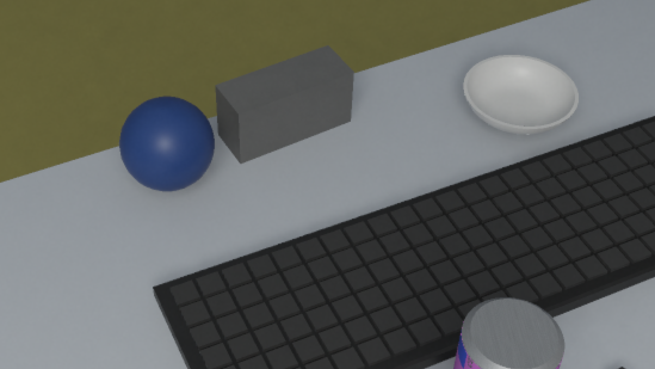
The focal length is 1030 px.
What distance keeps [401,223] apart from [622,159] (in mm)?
188

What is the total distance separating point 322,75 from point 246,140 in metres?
0.079

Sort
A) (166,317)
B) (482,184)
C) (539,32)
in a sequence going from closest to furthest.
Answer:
(166,317) → (482,184) → (539,32)

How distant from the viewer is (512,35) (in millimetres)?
936

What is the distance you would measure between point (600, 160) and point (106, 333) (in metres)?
0.394

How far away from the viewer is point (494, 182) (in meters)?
0.781

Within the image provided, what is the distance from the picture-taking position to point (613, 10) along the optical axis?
3.174ft

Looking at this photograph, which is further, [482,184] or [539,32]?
[539,32]

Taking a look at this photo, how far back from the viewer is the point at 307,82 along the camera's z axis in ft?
2.624

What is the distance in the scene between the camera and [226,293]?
698 mm

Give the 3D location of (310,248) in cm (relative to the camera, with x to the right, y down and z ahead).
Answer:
(-1.2, 4.6, 72.8)

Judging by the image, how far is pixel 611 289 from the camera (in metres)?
0.723

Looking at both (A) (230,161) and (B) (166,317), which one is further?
(A) (230,161)

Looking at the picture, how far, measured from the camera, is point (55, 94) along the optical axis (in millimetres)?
2250

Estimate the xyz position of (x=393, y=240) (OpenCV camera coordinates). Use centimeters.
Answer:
(4.7, 4.0, 73.6)

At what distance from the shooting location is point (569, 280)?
717mm

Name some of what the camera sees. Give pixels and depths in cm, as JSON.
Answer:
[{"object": "block", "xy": [284, 103], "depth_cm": 79.1}]

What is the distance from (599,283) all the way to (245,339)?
248 mm
